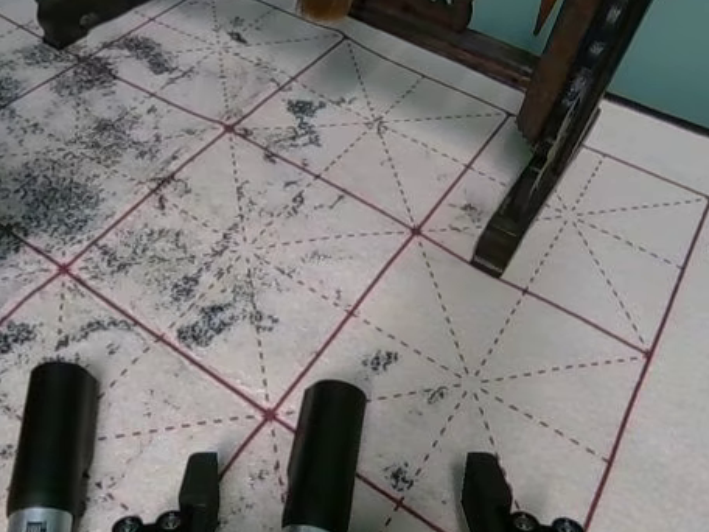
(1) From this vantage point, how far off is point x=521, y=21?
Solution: 31.7 cm
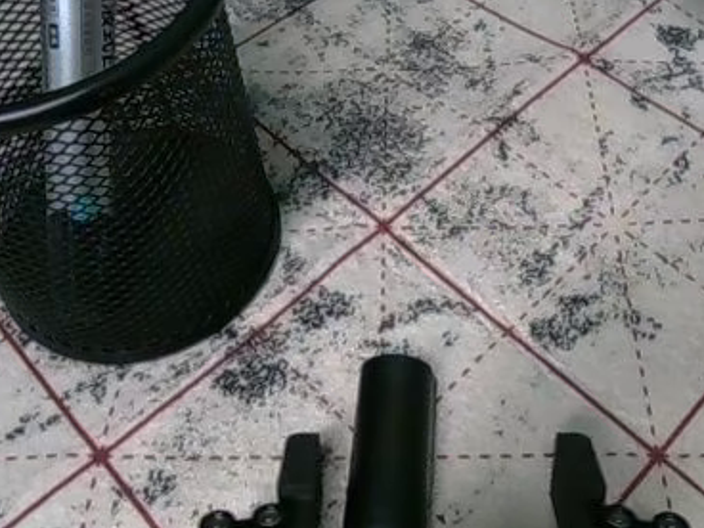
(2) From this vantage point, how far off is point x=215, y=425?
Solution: 19.8 cm
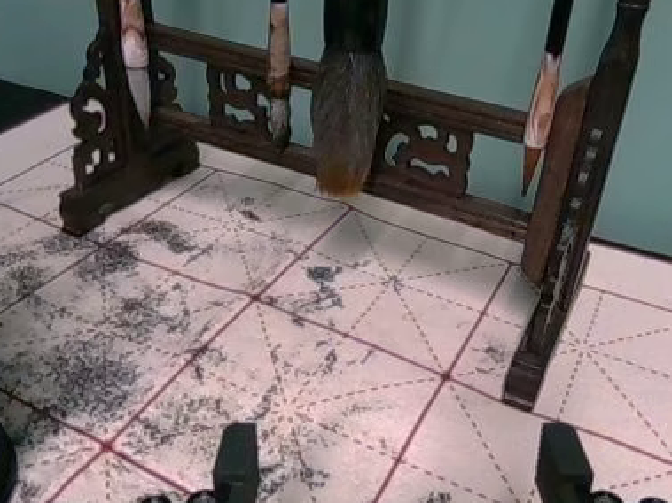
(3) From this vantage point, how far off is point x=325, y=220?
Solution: 40.2 cm
